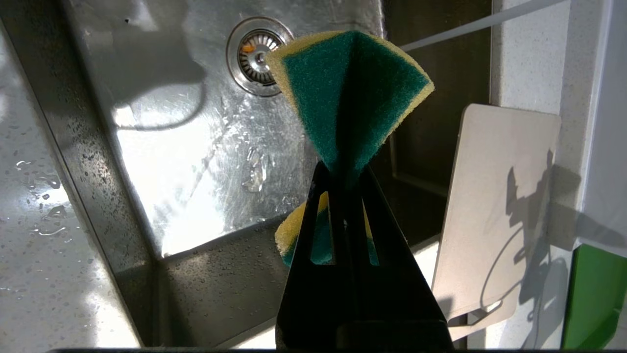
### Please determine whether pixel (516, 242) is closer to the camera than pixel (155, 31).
no

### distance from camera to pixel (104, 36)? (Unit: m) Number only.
0.390

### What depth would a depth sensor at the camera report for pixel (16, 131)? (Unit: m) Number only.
0.203

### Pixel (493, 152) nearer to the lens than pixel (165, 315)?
no

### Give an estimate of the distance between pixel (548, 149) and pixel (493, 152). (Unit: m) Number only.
0.153

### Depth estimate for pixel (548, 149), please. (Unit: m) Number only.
0.527

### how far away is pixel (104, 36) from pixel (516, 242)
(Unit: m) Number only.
0.689

